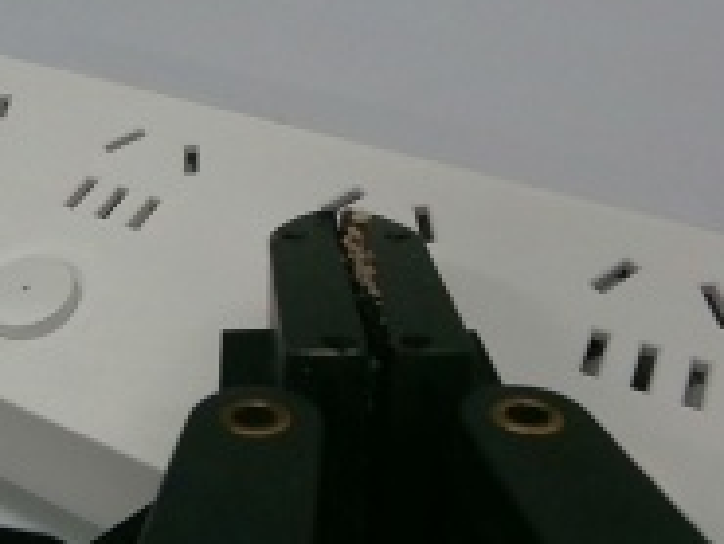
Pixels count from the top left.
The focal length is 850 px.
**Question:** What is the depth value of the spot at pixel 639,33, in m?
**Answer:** 0.231 m

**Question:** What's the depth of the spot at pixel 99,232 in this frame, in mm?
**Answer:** 135 mm

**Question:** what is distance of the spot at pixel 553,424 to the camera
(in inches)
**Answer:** 2.9 in

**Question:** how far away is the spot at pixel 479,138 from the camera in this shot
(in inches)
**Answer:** 7.9 in

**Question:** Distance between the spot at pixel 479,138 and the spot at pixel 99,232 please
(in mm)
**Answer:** 99 mm

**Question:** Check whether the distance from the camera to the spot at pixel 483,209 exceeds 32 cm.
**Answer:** No

